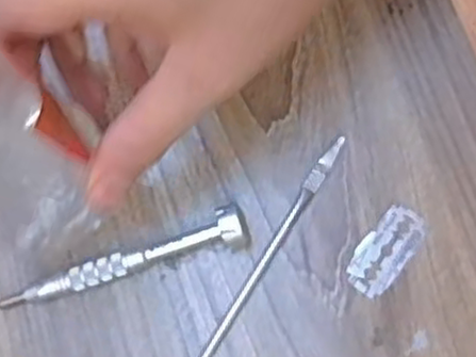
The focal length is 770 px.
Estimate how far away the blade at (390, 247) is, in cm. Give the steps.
Edges: (415, 212), (356, 292)
Physical size: about 4.4 cm
Size in pixels = sqrt((415 - 356)^2 + (292 - 212)^2) = 99 px
Distance from the camera = focal length * physical size / size in pixels = 770 * 4.4 / 99 = 34.2 cm
